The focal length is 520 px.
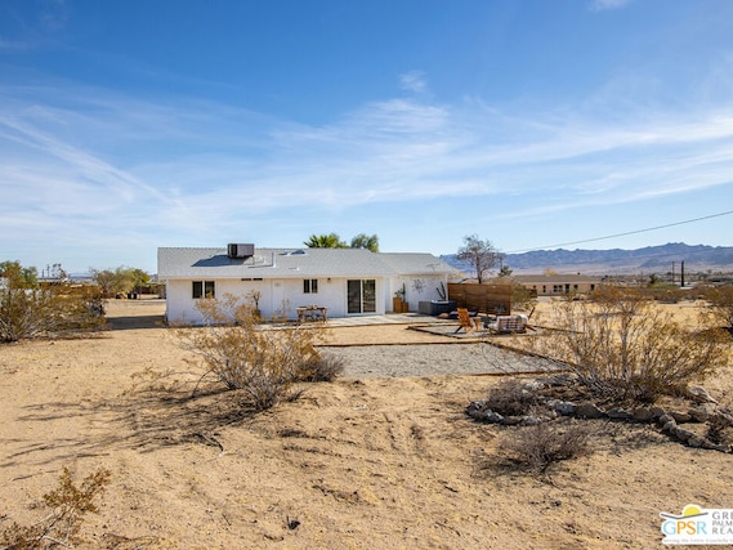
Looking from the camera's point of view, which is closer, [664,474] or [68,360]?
[664,474]

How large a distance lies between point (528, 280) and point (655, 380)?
71048 mm

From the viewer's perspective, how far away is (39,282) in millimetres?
19750

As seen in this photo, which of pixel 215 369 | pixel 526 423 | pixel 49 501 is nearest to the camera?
pixel 49 501

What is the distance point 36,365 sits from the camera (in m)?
12.8

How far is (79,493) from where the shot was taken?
424 cm

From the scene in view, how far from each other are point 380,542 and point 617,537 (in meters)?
1.96

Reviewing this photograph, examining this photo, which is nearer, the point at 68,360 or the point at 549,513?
the point at 549,513

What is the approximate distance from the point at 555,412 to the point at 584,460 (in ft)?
5.77

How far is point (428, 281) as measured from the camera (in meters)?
31.0

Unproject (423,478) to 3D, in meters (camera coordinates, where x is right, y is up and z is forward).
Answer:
(0.61, -2.21, 5.64)

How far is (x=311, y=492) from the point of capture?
533 cm

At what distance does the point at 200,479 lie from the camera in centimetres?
566

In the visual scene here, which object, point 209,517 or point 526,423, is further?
point 526,423

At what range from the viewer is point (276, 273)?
25.4 meters

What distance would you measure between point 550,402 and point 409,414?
222 cm

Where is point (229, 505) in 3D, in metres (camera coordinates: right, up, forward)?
(-1.32, -2.24, 5.04)

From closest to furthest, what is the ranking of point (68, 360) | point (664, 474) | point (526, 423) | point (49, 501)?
1. point (49, 501)
2. point (664, 474)
3. point (526, 423)
4. point (68, 360)

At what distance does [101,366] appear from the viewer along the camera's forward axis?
12569mm

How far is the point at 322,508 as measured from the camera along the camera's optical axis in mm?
4967

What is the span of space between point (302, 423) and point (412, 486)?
8.64 ft

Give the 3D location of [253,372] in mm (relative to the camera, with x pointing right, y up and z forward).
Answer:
(-1843, -1595, 8442)

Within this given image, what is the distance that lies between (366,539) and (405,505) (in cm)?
74
